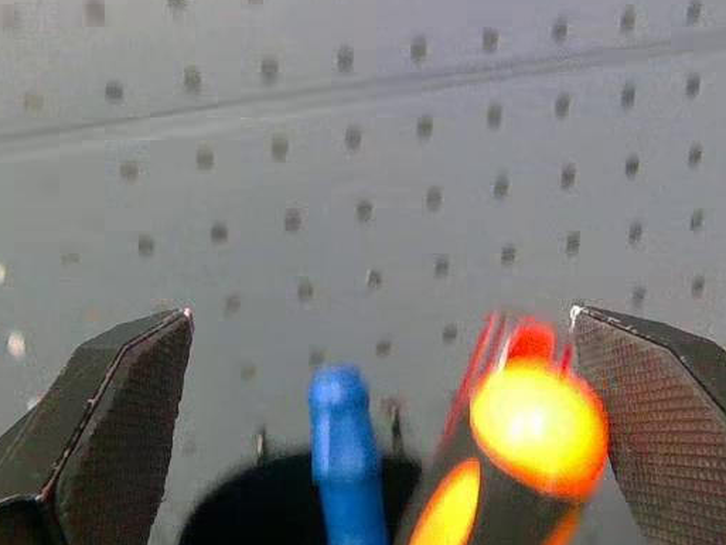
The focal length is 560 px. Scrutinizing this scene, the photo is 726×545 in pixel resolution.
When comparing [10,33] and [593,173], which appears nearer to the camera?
[10,33]

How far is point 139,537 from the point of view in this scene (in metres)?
0.076

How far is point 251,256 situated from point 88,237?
5.8 centimetres

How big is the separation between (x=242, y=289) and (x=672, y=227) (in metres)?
0.174

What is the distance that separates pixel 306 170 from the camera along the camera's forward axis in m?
0.202

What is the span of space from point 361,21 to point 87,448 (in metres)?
0.175

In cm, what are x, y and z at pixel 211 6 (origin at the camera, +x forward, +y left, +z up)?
(18.7, 5.2, 9.1)

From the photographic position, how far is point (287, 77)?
0.196m

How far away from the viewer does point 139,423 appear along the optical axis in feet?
0.248

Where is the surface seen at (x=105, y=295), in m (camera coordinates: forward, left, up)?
(0.197, 0.094, -0.008)

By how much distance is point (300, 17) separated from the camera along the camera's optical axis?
193 millimetres

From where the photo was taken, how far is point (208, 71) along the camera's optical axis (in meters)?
0.191

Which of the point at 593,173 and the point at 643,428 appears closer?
the point at 643,428

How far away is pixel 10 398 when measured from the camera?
198mm

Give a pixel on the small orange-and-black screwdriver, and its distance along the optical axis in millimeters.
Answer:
(501, 504), 91 millimeters

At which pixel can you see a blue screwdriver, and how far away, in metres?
(346, 490), 0.150 metres

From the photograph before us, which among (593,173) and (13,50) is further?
(593,173)

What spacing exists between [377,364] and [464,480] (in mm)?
123

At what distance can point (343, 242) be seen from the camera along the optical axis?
0.684 feet
